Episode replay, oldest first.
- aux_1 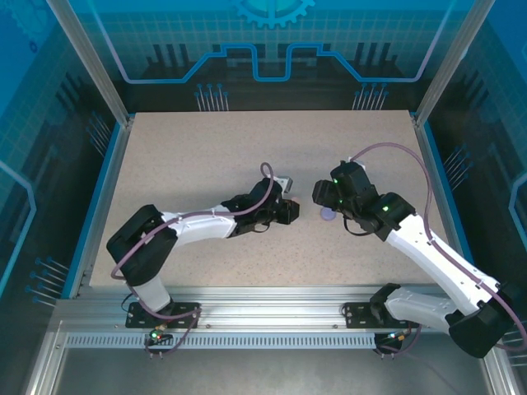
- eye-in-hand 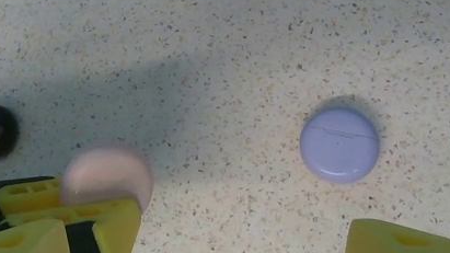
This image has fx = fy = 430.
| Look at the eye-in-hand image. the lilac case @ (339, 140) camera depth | 26.9 cm |
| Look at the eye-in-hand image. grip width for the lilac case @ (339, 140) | 4.8 cm |
